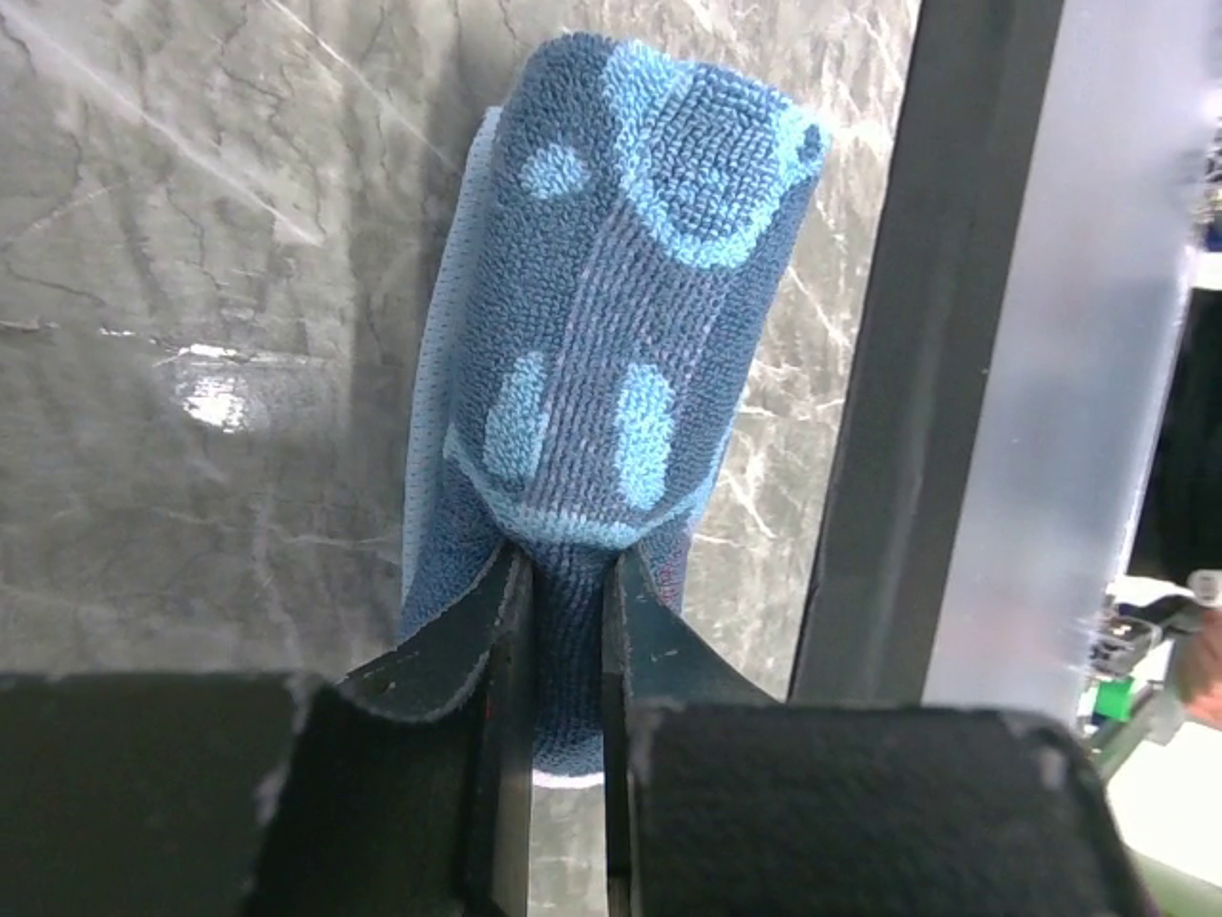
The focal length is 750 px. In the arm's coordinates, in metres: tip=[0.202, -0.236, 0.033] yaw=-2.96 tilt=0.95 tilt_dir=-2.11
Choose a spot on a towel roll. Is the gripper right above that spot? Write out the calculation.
Towel roll: pixel (631, 289)
Going straight down, the gripper lands at: (495, 518)
Gap right in the picture: about -0.010 m (measured in the arm's xy plane; from this camera angle, the point appears right of the landing spot)
Gap up in the picture: about 0.052 m
Picture right, in the arm's axes = (cos(yaw), sin(yaw)) = (cos(-2.96), sin(-2.96)) = (-0.984, -0.181)
Picture up, in the arm's axes = (-sin(yaw), cos(yaw)) = (0.181, -0.984)
Move = gap right * picture right + gap up * picture up = -0.010 * (-0.984, -0.181) + 0.052 * (0.181, -0.984) = (0.019, -0.049) m
Goal = tip + move = (0.202, -0.236) + (0.019, -0.049) = (0.221, -0.285) m
Distance to move = sqrt(0.019^2 + (-0.049)^2) = 0.053 m
Lined up (within 0.02 m)? 0.053 >= 0.02, so no
